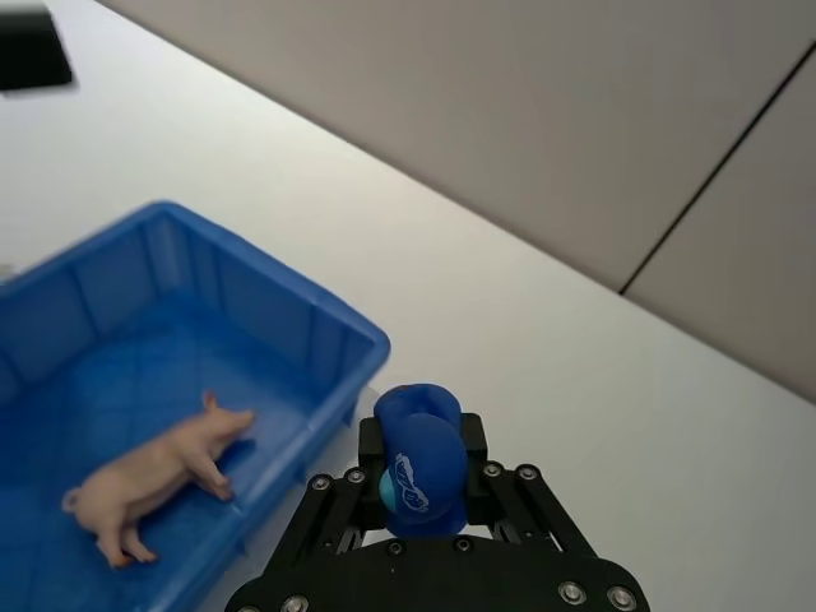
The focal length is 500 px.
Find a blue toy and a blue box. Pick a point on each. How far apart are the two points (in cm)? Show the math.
Blue toy: pixel (423, 481), depth ≈ 14.3 cm
Blue box: pixel (166, 309), depth ≈ 34.2 cm
Offset in the image plane ≈ 17.6 cm
Depth offset = 34.2 - 14.3 = 19.9 cm
Straight-line distance = √(offset in the image plane² + depth offset²) = √(17.6² + 19.9²) = 26.6 cm
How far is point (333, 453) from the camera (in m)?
0.306
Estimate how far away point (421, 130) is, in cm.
48.8
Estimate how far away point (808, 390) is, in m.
0.426
